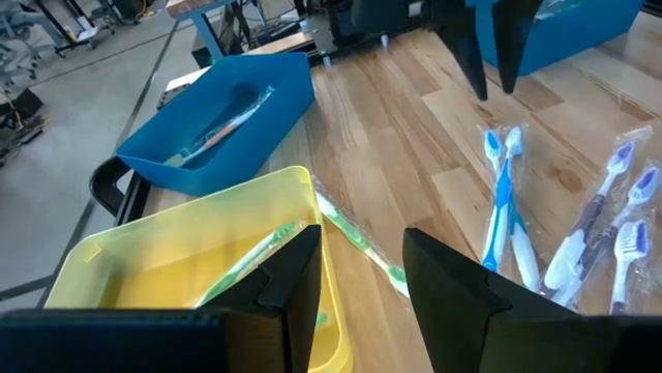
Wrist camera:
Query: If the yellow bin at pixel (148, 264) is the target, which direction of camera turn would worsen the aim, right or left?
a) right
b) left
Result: a
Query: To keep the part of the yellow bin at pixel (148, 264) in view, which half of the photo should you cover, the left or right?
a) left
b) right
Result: b
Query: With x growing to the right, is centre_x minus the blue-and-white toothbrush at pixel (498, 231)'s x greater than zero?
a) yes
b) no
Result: b
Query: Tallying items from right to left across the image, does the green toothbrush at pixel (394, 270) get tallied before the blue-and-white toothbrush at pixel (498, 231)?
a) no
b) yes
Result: a
